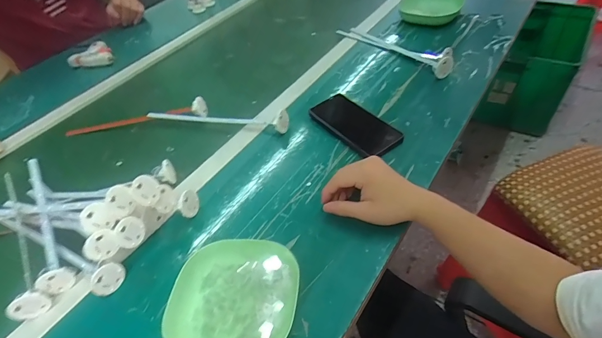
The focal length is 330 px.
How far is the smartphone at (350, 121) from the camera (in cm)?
55.6
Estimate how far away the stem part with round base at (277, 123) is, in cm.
60.2
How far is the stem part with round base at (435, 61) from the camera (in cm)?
69.4
